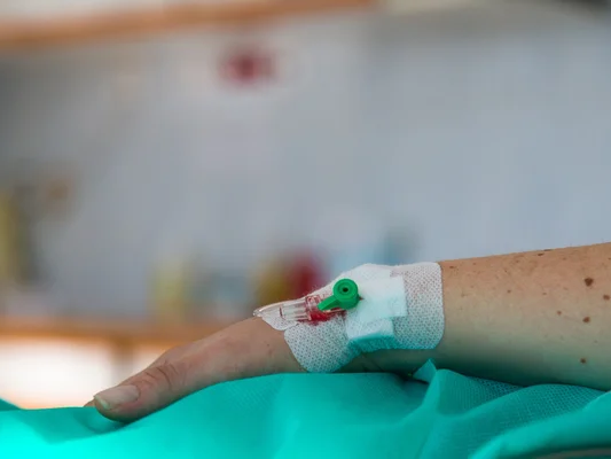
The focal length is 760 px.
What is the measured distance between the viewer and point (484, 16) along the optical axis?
6.77ft

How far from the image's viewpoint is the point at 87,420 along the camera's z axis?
1.87 ft

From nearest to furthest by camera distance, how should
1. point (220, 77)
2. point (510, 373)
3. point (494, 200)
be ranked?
point (510, 373) < point (494, 200) < point (220, 77)

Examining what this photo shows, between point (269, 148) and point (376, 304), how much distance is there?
183cm

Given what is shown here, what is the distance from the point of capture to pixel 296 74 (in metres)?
2.37

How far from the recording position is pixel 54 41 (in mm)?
2480

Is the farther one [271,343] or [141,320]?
[141,320]

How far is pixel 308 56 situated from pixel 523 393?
1.92 m

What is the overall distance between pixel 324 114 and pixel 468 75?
0.45 metres

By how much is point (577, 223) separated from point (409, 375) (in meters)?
1.45

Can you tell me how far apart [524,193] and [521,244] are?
14 cm

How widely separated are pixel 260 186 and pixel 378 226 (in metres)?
0.43

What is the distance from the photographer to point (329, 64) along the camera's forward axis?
7.57ft

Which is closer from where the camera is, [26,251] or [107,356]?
[107,356]

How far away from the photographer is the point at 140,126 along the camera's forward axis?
2575 mm

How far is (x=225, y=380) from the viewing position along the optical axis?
61 centimetres

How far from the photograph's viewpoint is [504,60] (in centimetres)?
204

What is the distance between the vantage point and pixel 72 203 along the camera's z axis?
2.72 metres

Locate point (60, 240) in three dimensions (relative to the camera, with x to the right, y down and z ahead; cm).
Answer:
(-90, 4, 277)

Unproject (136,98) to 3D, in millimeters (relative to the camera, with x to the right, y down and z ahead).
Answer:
(-571, -445, 2575)

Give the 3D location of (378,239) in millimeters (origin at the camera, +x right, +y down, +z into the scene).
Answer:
(215, 29, 2236)

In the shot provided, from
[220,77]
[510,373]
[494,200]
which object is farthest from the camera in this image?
[220,77]
